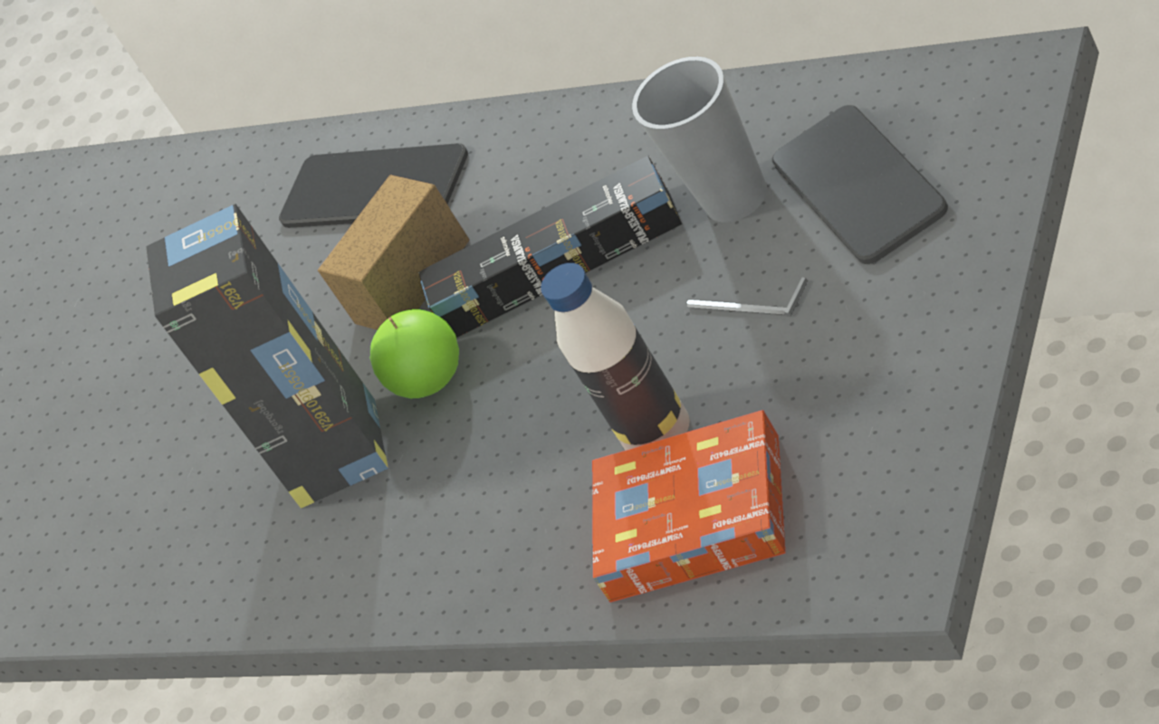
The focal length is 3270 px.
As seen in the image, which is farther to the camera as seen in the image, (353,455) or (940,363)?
(353,455)

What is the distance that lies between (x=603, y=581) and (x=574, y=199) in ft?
1.121

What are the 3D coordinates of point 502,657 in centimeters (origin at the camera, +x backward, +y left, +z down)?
(-210.7, 4.9, 19.1)

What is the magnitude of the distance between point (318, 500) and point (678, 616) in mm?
325

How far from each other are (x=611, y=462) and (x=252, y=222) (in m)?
0.489

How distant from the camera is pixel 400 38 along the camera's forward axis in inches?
114.23

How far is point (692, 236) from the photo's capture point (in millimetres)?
2275

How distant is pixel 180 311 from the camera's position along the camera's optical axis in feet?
6.964

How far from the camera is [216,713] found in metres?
3.086

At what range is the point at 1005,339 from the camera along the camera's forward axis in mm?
2088

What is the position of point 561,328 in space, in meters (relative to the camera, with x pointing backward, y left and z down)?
(-2.079, 0.011, -0.022)

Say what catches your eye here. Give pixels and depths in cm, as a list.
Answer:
- box (550, 243): 227.4 cm

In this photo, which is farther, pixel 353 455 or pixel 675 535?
pixel 353 455

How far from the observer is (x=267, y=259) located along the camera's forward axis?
7.151ft

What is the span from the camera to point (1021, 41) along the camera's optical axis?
2.266 metres

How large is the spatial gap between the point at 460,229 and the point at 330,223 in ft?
0.430

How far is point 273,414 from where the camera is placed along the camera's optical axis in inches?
86.48

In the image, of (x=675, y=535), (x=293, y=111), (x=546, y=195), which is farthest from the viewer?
(x=293, y=111)
